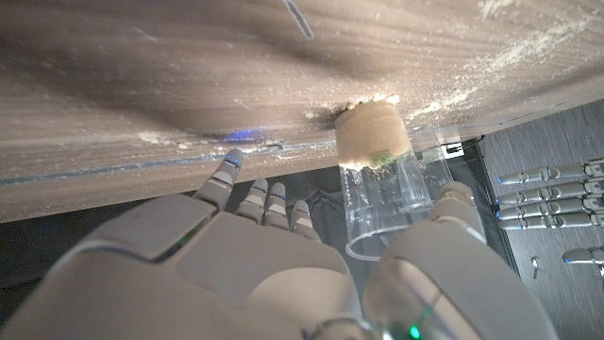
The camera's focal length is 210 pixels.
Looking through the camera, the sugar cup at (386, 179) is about 7 in away.
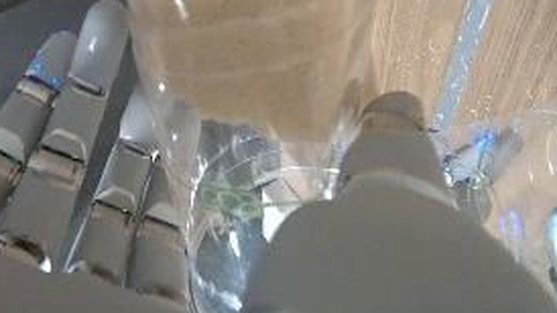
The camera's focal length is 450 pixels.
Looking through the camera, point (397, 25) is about 19 in away.
